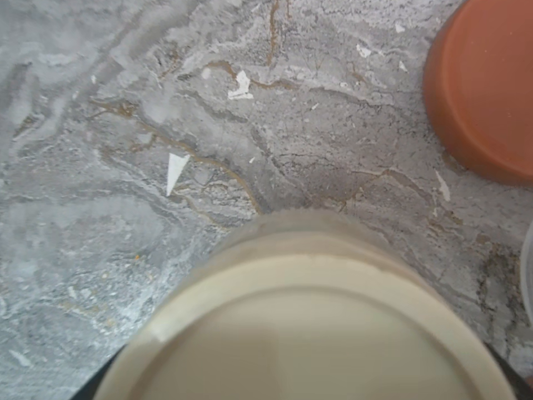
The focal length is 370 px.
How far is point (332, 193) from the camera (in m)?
0.173
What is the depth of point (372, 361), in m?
0.066
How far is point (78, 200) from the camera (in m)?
0.185
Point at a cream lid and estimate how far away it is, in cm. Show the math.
Pixel: (304, 373)
Endpoints: (108, 372), (499, 372)
Size in pixels = 499 - 108 = 391 px
Actual size: about 6.9 cm
Distance from the camera = focal length * actual size / size in pixels = 370 * 6.9 / 391 = 6.5 cm
